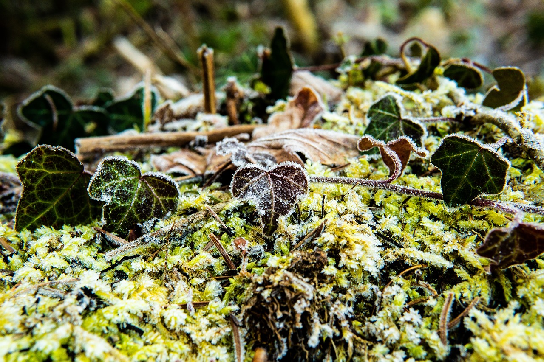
Tip to tip, the wood bark fragment at pixel (155, 139) measures about 103 mm.
A grasp on the brown ivy leaf at pixel (271, 189) requires a jaw opening of about 31 mm.
A grasp on the ivy leaf at pixel (131, 194) requires a jaw opening of about 38 mm.
